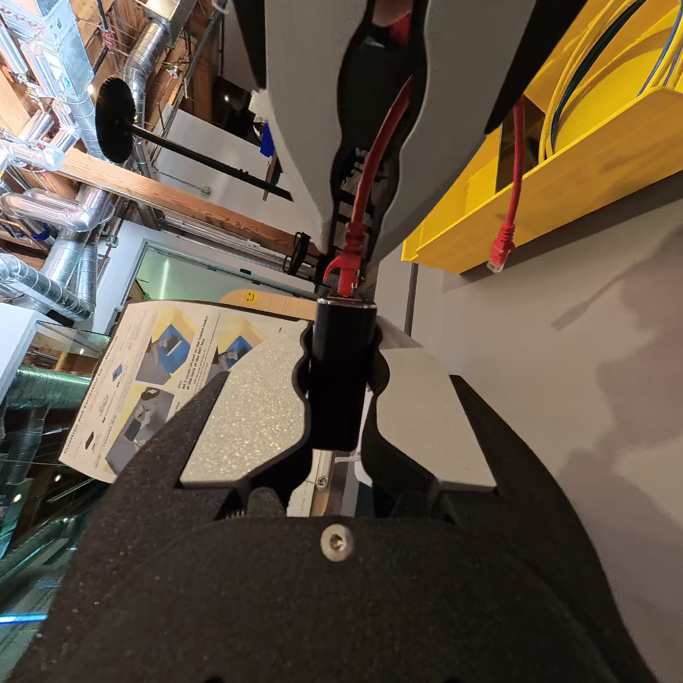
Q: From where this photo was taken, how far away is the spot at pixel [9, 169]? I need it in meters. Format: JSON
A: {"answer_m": 2.47}
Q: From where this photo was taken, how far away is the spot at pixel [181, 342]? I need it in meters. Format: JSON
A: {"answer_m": 0.46}
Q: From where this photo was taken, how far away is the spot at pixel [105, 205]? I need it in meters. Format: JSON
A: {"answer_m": 2.76}
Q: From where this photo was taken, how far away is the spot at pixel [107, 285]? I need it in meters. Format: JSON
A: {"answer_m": 3.47}
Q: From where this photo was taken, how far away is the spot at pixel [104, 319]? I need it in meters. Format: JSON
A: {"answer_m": 3.39}
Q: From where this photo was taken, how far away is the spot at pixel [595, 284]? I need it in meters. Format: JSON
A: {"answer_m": 0.28}
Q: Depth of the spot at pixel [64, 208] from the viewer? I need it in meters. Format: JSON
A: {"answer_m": 2.64}
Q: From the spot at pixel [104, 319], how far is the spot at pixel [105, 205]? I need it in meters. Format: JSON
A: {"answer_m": 1.34}
